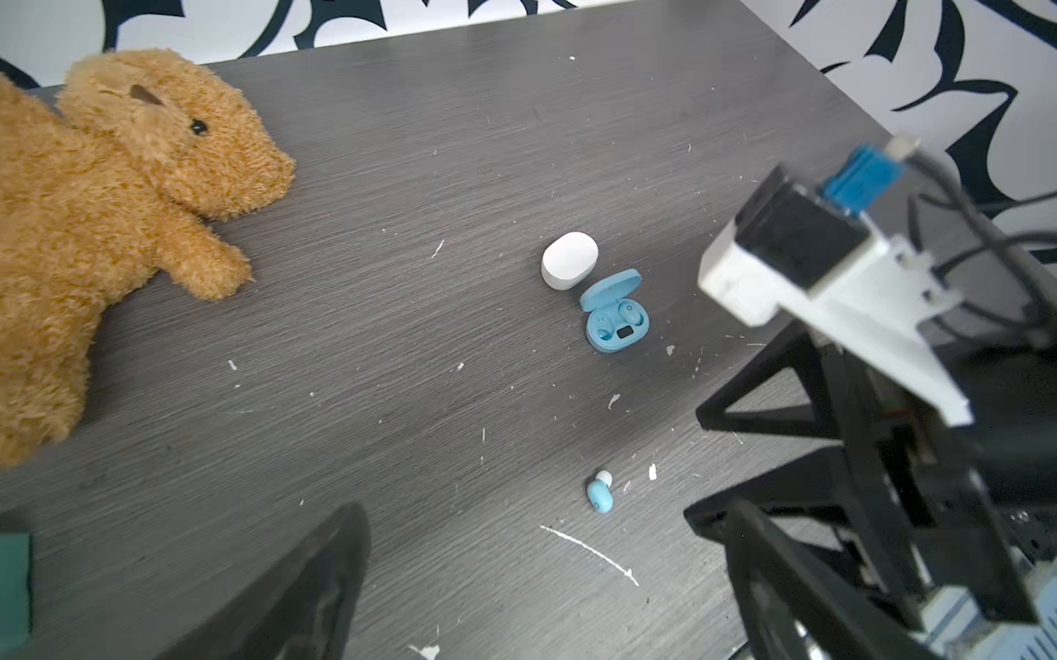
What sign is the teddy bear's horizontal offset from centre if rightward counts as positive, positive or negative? negative
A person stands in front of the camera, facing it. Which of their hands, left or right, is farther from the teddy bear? left
